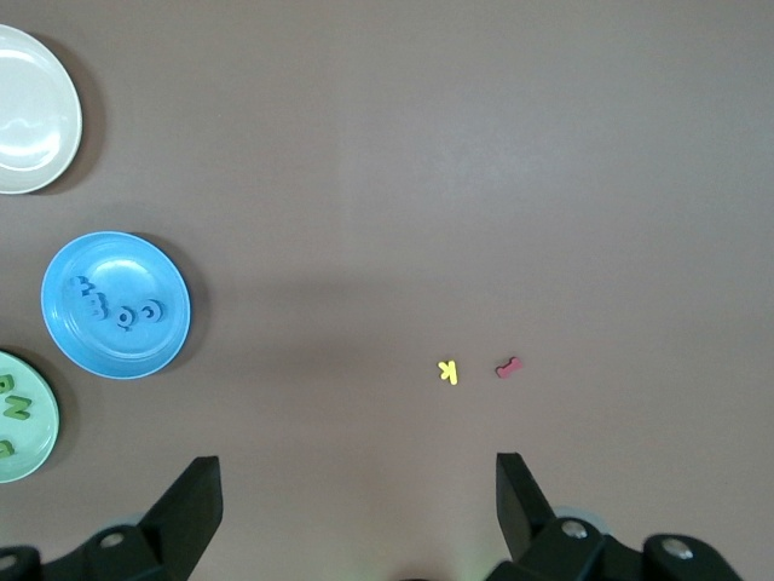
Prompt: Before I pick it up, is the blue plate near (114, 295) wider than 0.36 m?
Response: no

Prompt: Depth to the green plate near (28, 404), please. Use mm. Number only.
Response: 654

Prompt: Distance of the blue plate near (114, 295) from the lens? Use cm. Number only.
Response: 62.6

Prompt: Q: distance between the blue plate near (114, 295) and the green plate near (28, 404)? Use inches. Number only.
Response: 8.2

